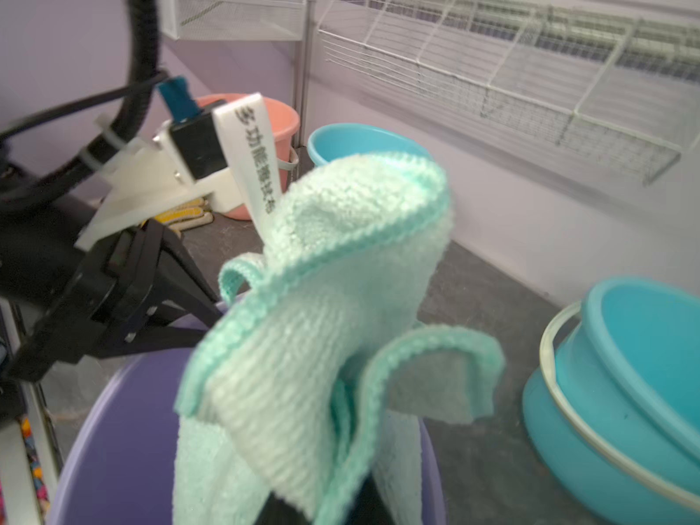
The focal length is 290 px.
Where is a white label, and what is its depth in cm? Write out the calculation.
Location: (242, 119)
Endpoints: (233, 174), (276, 160)
Size in pixels = √((276 − 233)² + (174 − 160)²) = 45 px
Physical size ≈ 2.1 cm
Distance = focal length × physical size ÷ size in pixels = 290 × 2.1 ÷ 45 = 13.5 cm
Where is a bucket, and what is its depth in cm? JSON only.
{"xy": [629, 401], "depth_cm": 25.6}
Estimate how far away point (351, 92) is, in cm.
73.1
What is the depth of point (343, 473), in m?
0.060
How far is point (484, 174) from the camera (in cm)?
59.0
